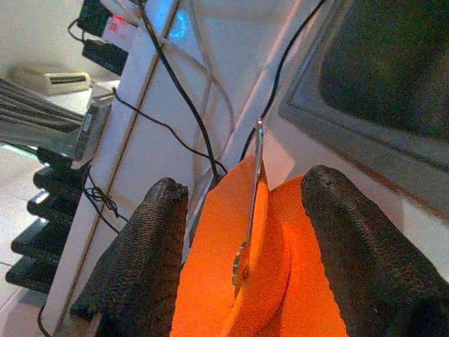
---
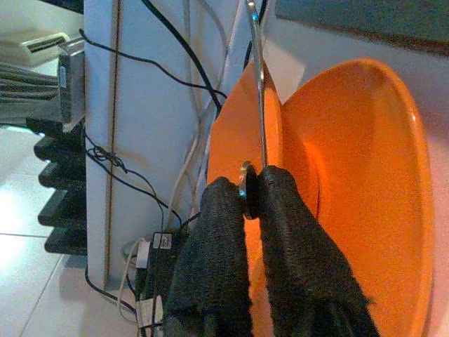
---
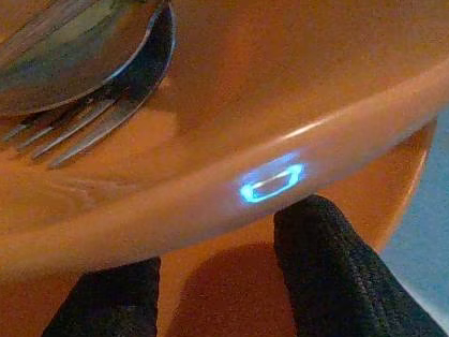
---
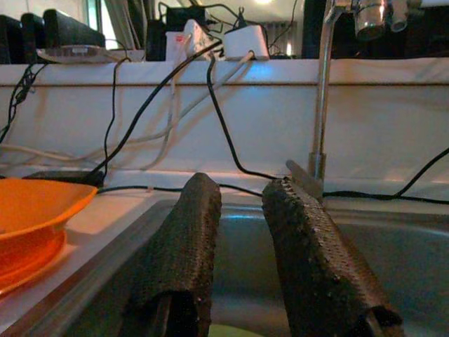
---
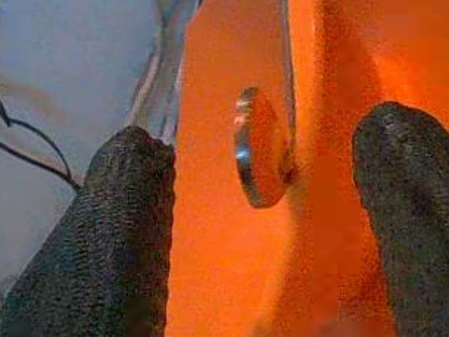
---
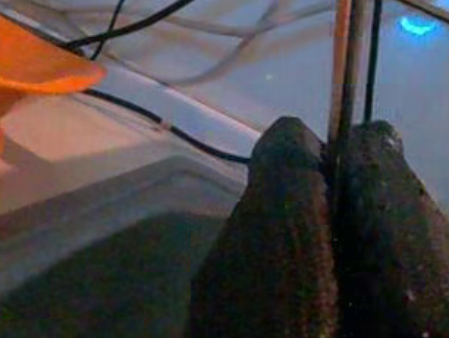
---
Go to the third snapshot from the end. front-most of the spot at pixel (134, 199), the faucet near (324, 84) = the faucet near (324, 84)
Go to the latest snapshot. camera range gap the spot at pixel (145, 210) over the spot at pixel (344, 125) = 29.7 cm
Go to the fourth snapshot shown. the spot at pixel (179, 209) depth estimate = 7.8 cm
